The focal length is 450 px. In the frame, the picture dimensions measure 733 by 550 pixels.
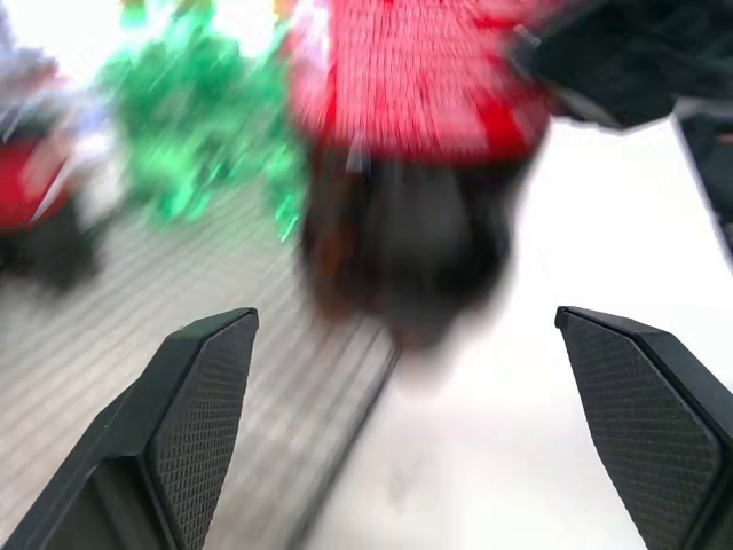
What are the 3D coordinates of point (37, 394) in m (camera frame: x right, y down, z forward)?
(-0.168, 0.060, 0.229)

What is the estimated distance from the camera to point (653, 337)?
77 mm

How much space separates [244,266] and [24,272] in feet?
0.426

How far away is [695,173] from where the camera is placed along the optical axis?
0.481 m

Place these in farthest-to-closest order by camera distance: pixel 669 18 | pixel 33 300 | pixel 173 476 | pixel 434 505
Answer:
1. pixel 33 300
2. pixel 434 505
3. pixel 669 18
4. pixel 173 476

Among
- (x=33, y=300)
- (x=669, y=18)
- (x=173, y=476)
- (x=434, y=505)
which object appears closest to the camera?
(x=173, y=476)

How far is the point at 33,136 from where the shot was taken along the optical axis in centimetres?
22.8

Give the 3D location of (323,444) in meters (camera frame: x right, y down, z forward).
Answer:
(-0.020, 0.079, 0.216)

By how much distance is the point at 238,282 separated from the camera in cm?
30.4

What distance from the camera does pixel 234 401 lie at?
0.089 m

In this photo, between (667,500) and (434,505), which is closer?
(667,500)

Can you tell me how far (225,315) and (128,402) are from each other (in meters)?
0.034

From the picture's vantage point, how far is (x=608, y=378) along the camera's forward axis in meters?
0.083

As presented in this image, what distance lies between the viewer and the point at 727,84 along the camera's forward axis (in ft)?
0.291

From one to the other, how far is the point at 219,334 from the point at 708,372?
81mm

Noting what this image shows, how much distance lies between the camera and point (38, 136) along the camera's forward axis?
23.0 centimetres

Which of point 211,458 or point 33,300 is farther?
point 33,300

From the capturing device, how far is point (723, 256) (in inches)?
13.82

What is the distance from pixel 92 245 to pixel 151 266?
0.040 m

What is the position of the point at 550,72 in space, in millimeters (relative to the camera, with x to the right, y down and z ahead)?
(35, -39, 84)

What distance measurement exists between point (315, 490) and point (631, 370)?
15.9 centimetres

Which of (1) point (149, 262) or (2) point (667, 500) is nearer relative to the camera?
(2) point (667, 500)

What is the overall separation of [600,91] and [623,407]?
0.059 m
